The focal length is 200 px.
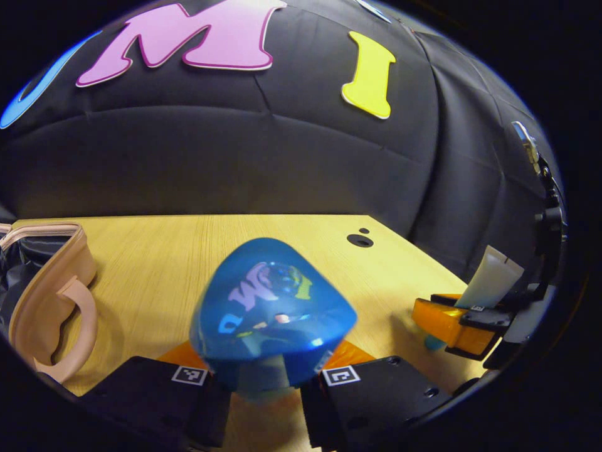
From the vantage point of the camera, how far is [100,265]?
0.173 m

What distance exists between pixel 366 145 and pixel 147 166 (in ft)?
1.518

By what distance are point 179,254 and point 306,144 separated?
32.2cm

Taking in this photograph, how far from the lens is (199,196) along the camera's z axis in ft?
1.123

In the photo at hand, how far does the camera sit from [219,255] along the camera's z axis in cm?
28.5

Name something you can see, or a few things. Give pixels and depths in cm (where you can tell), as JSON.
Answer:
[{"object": "suitcase", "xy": [48, 289]}, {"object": "blue bottle", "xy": [273, 317]}, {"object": "wooden counter", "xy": [217, 251], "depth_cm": 29.4}, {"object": "tube", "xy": [490, 275]}]

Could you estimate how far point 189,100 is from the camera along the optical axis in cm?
23.0

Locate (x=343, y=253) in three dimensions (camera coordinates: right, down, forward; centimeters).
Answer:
(8.2, 5.8, 37.5)

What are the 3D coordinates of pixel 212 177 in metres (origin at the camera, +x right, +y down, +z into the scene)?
(-0.158, -0.101, 0.331)

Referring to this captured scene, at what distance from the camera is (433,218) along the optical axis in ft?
1.904

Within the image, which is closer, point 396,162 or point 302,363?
point 302,363

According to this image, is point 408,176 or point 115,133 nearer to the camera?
point 115,133

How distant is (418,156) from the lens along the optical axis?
51.2cm

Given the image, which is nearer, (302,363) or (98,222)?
(302,363)

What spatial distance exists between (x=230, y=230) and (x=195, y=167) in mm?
147

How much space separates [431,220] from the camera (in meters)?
0.587

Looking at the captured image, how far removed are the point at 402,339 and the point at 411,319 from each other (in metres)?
0.049

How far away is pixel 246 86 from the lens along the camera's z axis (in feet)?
0.842
